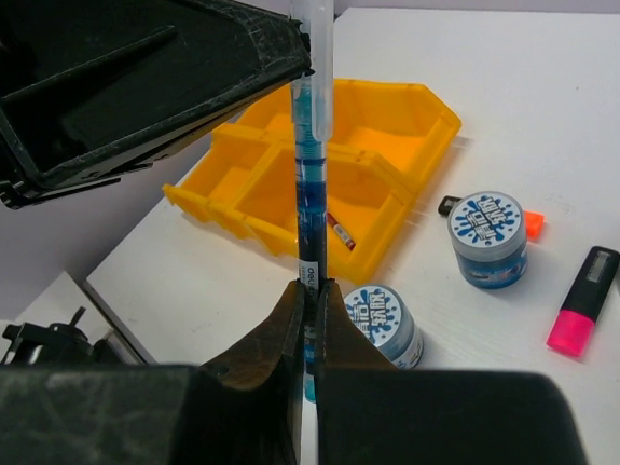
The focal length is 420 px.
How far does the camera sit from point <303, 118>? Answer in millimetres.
Approximately 122 millimetres.
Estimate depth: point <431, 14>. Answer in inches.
Around 27.3 inches.
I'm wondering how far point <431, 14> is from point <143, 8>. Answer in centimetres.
It's about 70.0 centimetres.
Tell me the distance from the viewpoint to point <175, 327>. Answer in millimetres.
I'd say 533 millimetres.
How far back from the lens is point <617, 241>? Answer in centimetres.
36.7 centimetres or so.
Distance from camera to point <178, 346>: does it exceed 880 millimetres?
no
